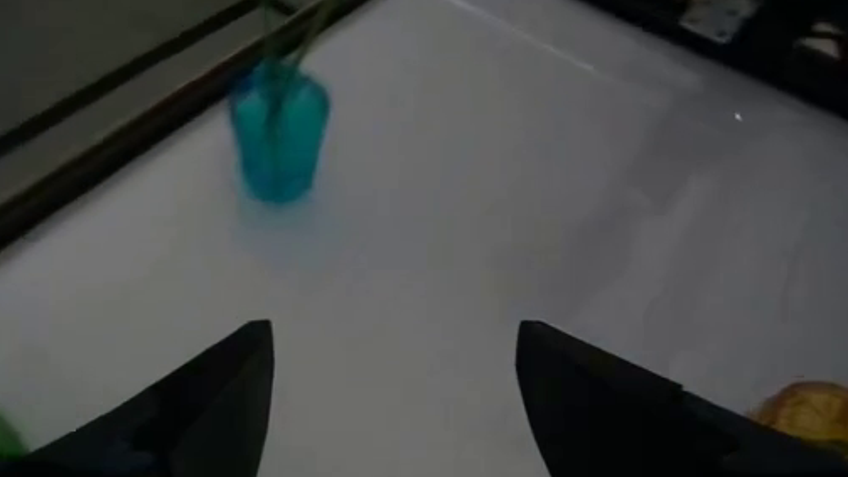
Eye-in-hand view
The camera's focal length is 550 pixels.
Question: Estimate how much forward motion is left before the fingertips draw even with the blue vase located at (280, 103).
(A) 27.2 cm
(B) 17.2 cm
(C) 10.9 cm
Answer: (A)

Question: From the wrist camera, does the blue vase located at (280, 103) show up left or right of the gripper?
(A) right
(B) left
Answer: (B)

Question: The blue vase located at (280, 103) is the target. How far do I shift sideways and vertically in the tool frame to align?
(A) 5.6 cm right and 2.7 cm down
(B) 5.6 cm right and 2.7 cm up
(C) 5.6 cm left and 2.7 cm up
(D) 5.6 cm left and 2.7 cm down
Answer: (C)

